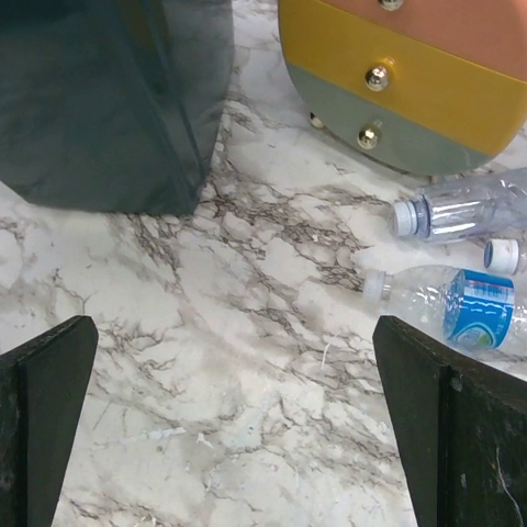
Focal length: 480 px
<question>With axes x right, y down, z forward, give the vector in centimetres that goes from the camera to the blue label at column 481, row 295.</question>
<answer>[18.3, 2.3, 38.1]</answer>
